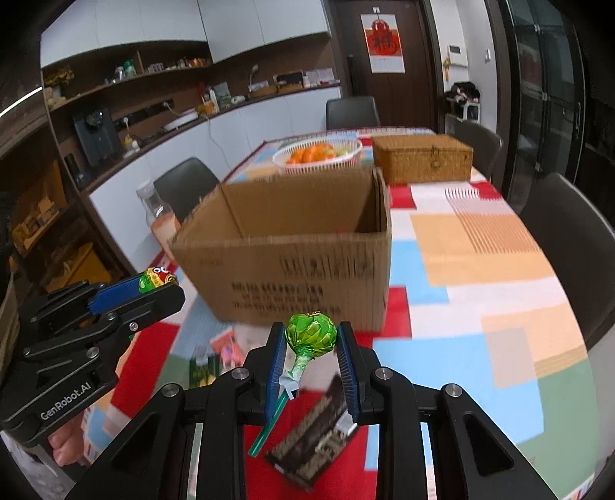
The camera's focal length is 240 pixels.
farthest of the spot at 246,348 and the spot at 284,62	The spot at 284,62
depth offset the spot at 187,83 relative to the spot at 316,392	1.247 metres
measured depth of the spot at 179,230	0.251 metres
the spot at 161,362 vs the spot at 326,390 farther	The spot at 161,362
3D dist the spot at 284,62 to the spot at 316,392	2.399 metres
